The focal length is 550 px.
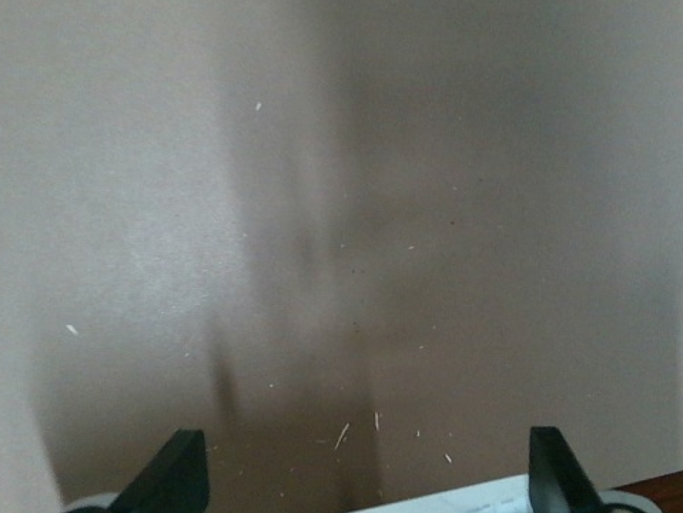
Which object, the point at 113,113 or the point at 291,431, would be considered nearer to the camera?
the point at 113,113

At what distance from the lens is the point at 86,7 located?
26.2cm

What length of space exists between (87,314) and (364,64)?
187 mm

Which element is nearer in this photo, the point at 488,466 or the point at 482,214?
the point at 482,214

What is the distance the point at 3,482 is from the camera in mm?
297

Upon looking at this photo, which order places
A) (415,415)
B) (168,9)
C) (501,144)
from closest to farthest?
(168,9) < (501,144) < (415,415)

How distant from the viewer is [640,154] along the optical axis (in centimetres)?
29.7

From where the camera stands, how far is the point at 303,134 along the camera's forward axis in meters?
0.281

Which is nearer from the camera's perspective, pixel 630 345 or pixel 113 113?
pixel 113 113

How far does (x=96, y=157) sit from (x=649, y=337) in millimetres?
319

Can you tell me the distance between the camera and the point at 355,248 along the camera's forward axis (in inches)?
11.55

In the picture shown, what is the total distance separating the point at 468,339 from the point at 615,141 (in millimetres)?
136

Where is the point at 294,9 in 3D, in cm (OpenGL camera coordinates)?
(-2.2, 11.9, -26.9)

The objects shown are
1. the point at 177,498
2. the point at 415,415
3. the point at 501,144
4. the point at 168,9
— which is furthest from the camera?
the point at 415,415

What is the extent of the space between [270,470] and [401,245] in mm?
146

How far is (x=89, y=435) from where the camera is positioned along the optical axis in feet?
0.975

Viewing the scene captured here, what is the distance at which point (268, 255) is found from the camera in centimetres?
29.0

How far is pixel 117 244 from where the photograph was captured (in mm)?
282

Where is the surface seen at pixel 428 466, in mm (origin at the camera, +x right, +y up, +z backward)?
(51, -124, -319)

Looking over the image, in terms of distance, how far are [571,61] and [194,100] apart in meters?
0.194

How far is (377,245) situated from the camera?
0.965 ft

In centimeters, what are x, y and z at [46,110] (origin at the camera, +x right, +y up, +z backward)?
(-13.8, 6.8, -26.8)

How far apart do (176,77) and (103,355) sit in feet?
0.475
